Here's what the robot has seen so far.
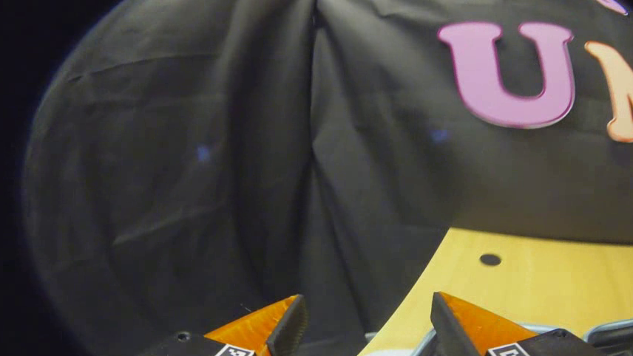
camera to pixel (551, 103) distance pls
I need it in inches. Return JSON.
{"value_in": 11.2}
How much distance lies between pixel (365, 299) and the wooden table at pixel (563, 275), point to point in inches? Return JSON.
{"value_in": 26.1}
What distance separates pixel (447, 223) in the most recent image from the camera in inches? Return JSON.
{"value_in": 22.7}
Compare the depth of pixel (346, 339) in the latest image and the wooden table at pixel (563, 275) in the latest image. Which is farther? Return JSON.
{"value": "pixel (346, 339) in the latest image"}
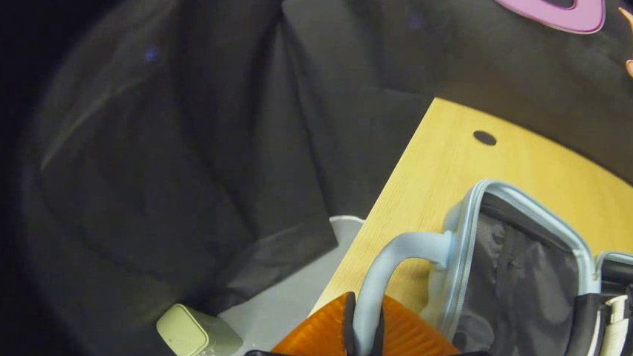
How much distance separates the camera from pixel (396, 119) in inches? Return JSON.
{"value_in": 23.2}
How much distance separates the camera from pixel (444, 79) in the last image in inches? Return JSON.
{"value_in": 18.0}
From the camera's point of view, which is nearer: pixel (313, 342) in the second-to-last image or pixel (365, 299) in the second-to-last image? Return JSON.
{"value": "pixel (313, 342) in the second-to-last image"}
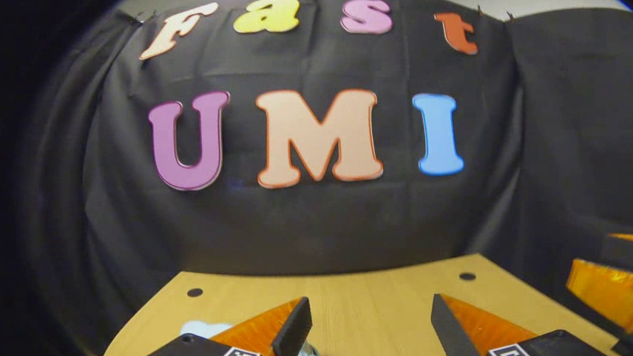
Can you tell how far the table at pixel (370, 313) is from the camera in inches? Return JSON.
{"value_in": 18.1}
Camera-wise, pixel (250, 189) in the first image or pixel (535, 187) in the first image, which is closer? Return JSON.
{"value": "pixel (535, 187) in the first image"}
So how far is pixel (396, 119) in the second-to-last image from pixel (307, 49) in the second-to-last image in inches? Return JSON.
{"value_in": 12.6}
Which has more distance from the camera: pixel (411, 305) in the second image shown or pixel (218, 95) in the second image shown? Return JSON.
{"value": "pixel (218, 95) in the second image shown"}
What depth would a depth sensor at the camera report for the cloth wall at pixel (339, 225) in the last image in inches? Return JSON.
{"value_in": 25.7}
